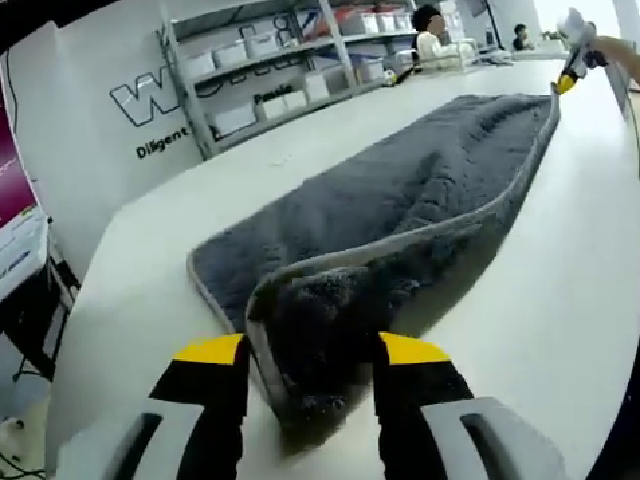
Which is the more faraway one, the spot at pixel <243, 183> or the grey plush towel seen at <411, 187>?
the spot at pixel <243, 183>
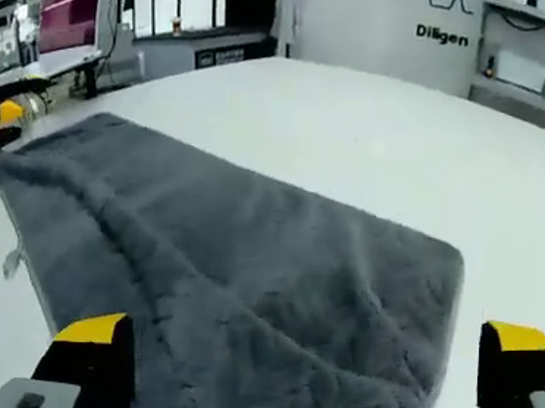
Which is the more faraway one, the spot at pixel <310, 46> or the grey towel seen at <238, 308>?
the spot at pixel <310, 46>
